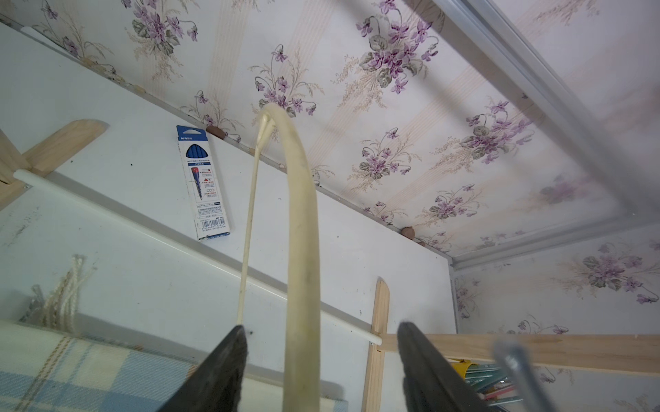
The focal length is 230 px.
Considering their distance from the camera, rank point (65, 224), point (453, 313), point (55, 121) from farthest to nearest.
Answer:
point (453, 313), point (55, 121), point (65, 224)

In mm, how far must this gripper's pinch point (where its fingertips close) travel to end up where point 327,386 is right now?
368

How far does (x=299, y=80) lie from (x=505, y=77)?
12.29 inches

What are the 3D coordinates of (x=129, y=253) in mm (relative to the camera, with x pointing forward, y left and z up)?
(322, 274, -66)

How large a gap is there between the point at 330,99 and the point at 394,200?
288 mm

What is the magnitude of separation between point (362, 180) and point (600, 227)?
1.626ft

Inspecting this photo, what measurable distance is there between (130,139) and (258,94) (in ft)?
0.728

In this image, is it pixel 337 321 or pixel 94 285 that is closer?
pixel 94 285

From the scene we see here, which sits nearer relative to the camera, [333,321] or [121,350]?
[121,350]

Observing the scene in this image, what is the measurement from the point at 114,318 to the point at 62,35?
0.453 meters

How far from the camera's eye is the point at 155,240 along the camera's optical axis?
34.2cm

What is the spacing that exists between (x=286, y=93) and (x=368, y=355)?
477 mm

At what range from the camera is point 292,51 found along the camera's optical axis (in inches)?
14.17

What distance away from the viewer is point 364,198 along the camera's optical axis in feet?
1.930

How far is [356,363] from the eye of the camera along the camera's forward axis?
421 millimetres

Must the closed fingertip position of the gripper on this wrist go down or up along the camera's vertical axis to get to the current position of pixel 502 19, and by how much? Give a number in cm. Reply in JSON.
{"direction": "up", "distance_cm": 24.1}

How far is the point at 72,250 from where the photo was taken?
29.6 cm

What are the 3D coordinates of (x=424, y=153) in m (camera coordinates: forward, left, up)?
(0.462, -0.197, 0.094)

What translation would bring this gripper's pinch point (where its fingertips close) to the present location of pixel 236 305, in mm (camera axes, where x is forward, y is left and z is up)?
(267, 139, -98)

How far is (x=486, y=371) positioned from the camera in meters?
0.398

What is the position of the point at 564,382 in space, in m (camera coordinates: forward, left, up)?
(0.461, -0.477, -0.334)

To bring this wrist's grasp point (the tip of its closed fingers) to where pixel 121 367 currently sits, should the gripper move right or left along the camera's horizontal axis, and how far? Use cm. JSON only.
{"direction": "left", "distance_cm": 23.2}

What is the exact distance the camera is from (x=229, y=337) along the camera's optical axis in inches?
3.33

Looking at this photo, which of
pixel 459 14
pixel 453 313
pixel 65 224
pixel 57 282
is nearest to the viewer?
pixel 459 14

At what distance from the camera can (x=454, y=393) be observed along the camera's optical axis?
0.199 ft

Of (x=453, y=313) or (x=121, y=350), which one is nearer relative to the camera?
(x=121, y=350)

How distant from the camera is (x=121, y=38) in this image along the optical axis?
38.3 cm
